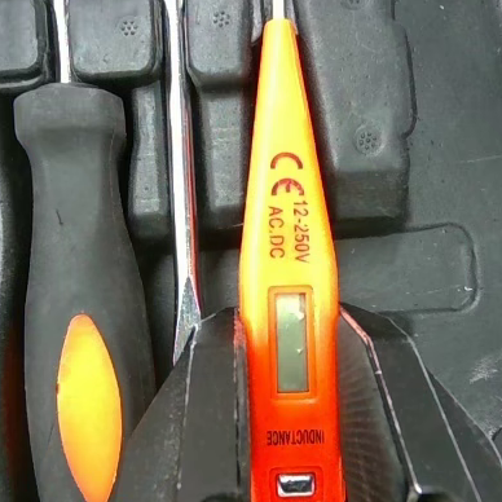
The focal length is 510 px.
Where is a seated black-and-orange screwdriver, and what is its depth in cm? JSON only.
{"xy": [75, 362], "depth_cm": 9.1}
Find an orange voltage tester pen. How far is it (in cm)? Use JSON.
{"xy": [287, 272], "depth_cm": 9.2}
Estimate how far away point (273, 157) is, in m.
0.095
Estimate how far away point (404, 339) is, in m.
0.079
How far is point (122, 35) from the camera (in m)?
0.095
